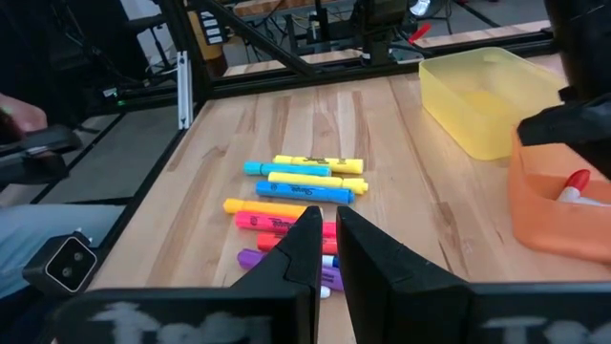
From the spot at [59, 202], how far is the spot at [368, 22]? In inches, please.
Answer:
86.8
What's the depth of the spot at [464, 267] in this frame? In inches, please.
Answer:
10.8
Taking depth into account, what's the distance between the spot at [237, 228] and the spot at [249, 233]? In inches, please.
Answer:
0.7
So how far is the spot at [179, 95] from the spot at [464, 267]? In inches, please.
Answer:
21.5
Checking: how far is the spot at [59, 202] from my camera right now? In inches, please.
Answer:
76.0
Which is farther out, the spot at [249, 233] or the spot at [179, 95]?
Answer:
spot at [179, 95]
What's the z-distance of the spot at [368, 22] from the camera? In inches, please.
Answer:
21.3
